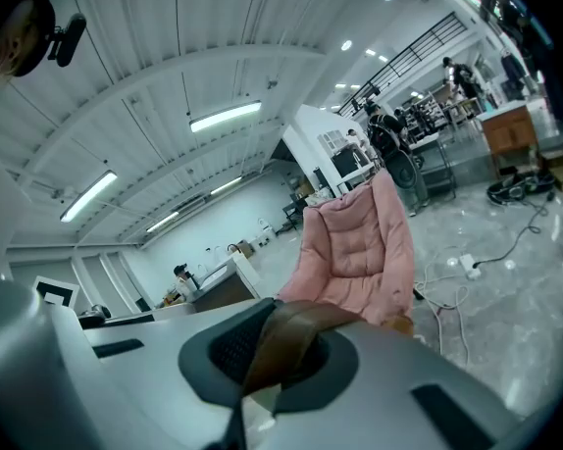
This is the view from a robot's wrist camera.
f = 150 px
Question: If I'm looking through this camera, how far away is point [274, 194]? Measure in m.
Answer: 5.000 metres.

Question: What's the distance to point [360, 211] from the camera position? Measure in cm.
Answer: 79.8 centimetres.

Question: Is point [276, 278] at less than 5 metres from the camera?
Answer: Yes.

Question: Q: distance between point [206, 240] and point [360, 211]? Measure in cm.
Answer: 436.0 centimetres.

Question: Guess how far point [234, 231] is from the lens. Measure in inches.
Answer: 173.6 inches.

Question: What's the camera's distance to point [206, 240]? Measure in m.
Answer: 4.151 metres.

